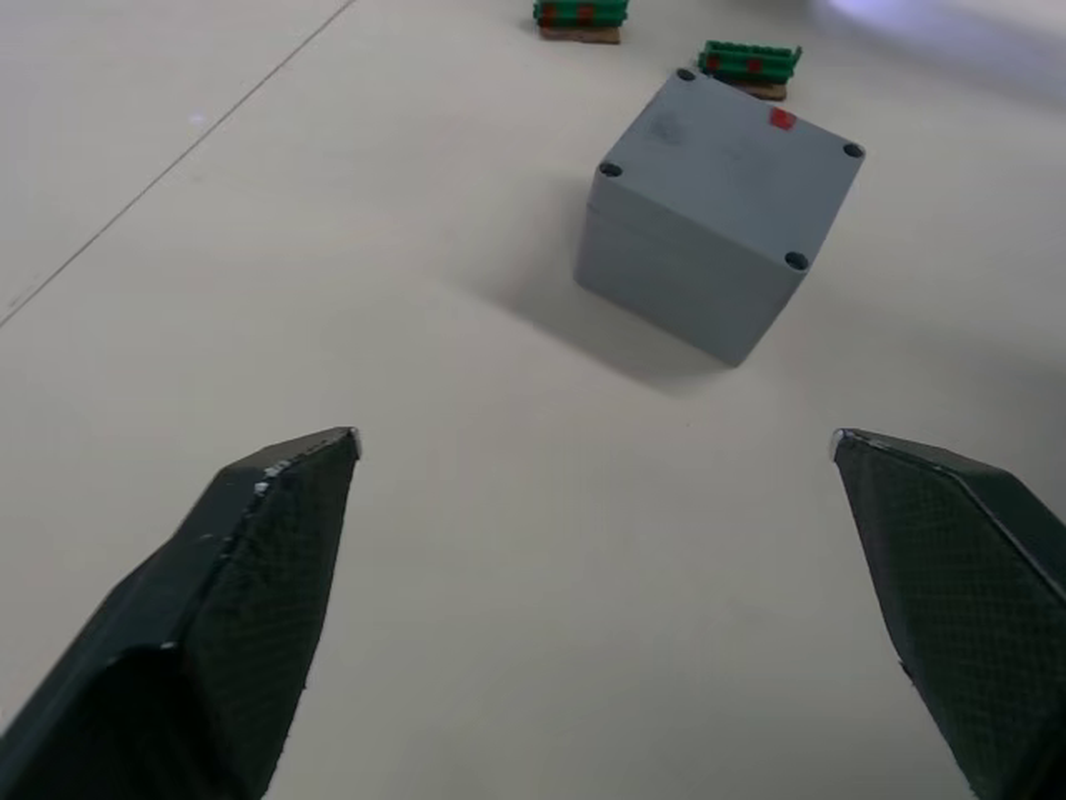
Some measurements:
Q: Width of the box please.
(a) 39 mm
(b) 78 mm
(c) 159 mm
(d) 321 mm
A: (b) 78 mm
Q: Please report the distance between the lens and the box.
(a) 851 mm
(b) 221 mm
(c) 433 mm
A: (b) 221 mm
